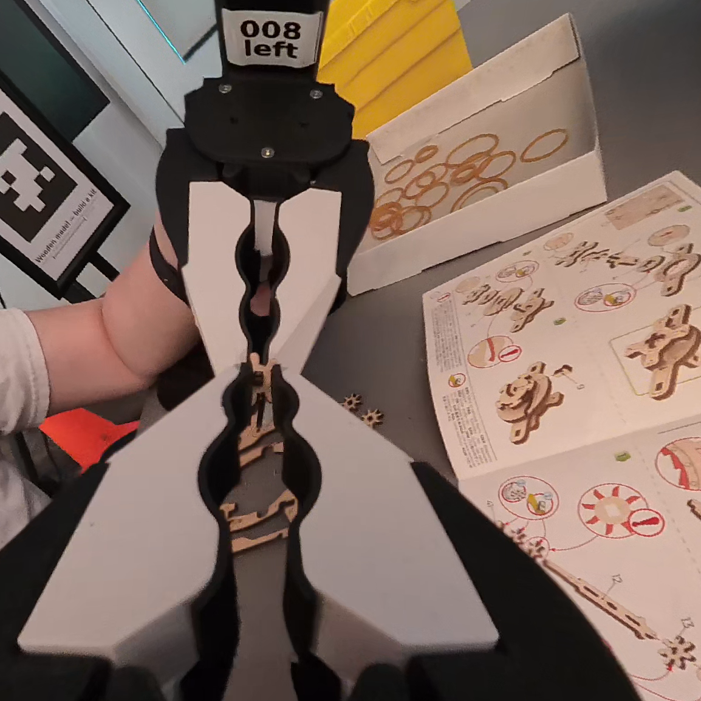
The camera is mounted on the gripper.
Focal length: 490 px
Prompt: From where this photo was taken, how far away is the point at x=338, y=537?
A) 167 mm
B) 785 mm
C) 77 mm
D) 362 mm
Response: C) 77 mm

Prompt: Between the point at x=550, y=429 and the point at x=490, y=440, what's the distance in mm?
Response: 25 mm

Prompt: What's the distance from my viewpoint to the point at x=550, y=429?
A) 232 mm
B) 453 mm
Response: A) 232 mm

Prompt: What's the depth to the point at x=570, y=466?
A) 61 mm
B) 222 mm
C) 32 mm
D) 116 mm
Response: B) 222 mm

